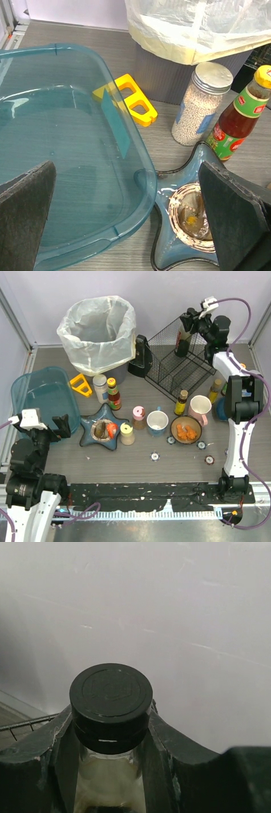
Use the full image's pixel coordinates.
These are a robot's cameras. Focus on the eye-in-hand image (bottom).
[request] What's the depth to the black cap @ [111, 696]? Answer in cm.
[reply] 9.1 cm
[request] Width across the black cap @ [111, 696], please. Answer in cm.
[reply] 2.8 cm
